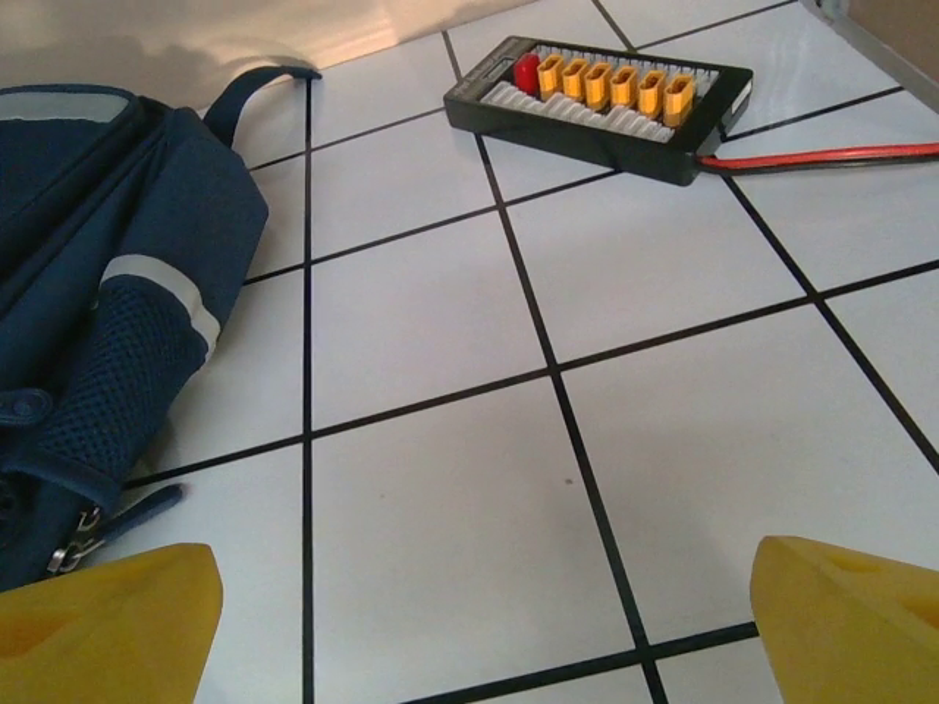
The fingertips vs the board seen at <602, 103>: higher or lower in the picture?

The fingertips are lower in the picture.

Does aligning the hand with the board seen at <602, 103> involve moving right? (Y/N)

Y

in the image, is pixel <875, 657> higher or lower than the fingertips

Pixel <875, 657> is lower in the image.

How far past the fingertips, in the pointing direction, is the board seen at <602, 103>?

Something like 243 millimeters.

